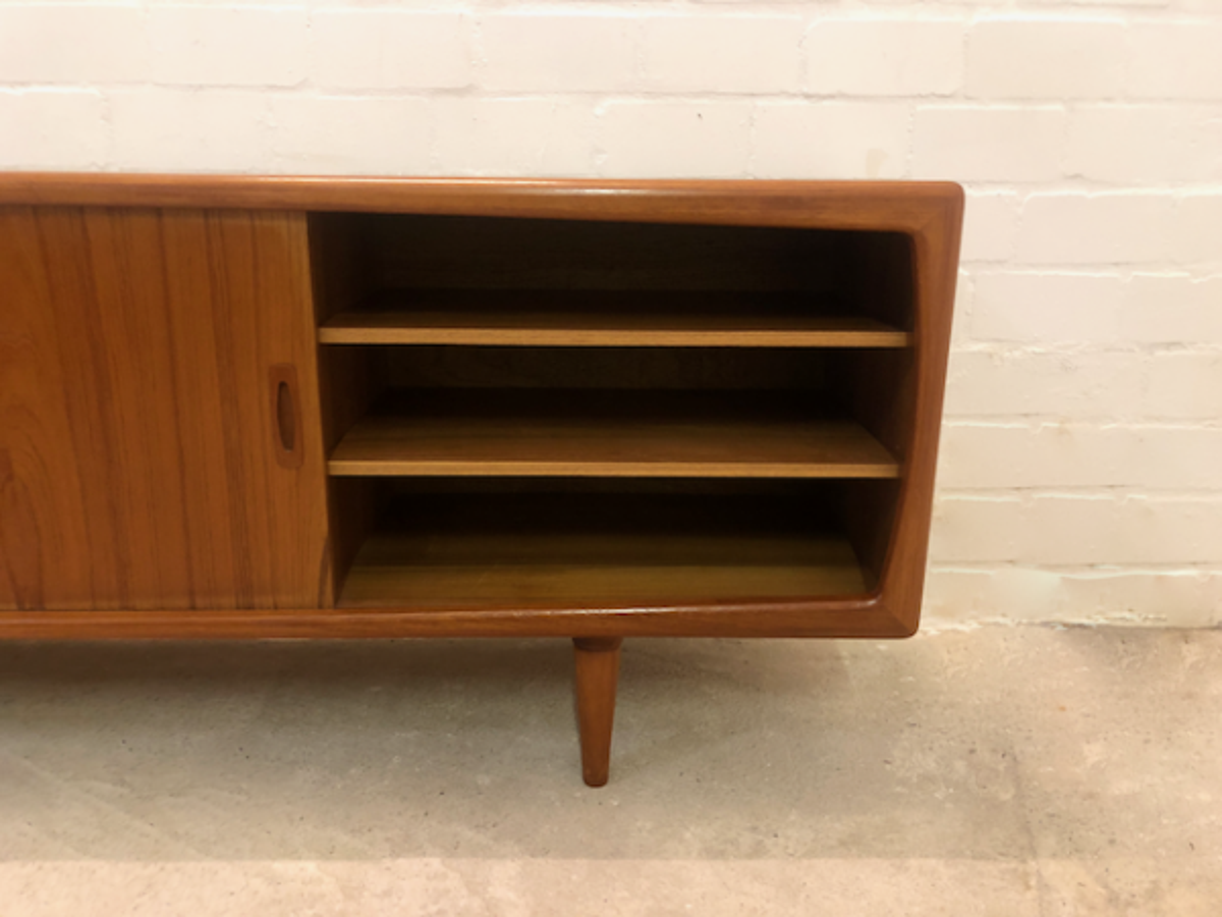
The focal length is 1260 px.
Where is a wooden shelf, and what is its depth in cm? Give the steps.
Position in the image: (603, 318)
Edges: (330, 318), (909, 335)
Apparent size = sqrt((909 - 330)^2 + (335 - 318)^2) = 579 px
Physical size ≈ 65.3 cm
Distance = focal length * physical size / apparent size = 1260 * 65.3 / 579 = 142.1 cm
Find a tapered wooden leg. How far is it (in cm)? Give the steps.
Position in the image: (595, 704)
Edges: (595, 785), (597, 638)
Apparent size = sqrt((597 - 595)^2 + (785 - 638)^2) = 147 px
Physical size ≈ 17.4 cm
Distance = focal length * physical size / apparent size = 1260 * 17.4 / 147 = 149.1 cm
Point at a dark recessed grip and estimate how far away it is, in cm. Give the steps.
Position in the image: (286, 416)
Edges: (282, 363), (290, 467)
Apparent size = sqrt((290 - 282)^2 + (467 - 363)^2) = 104 px
Physical size ≈ 11.2 cm
Distance = focal length * physical size / apparent size = 1260 * 11.2 / 104 = 135.7 cm
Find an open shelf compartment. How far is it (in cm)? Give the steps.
Position in the image: (609, 410)
Edges: (324, 406), (911, 414)
Apparent size = sqrt((911 - 324)^2 + (414 - 406)^2) = 587 px
Physical size ≈ 73.7 cm
Distance = focal length * physical size / apparent size = 1260 * 73.7 / 587 = 158.2 cm
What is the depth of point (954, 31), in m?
1.680
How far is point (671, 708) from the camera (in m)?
1.696
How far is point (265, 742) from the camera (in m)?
1.612
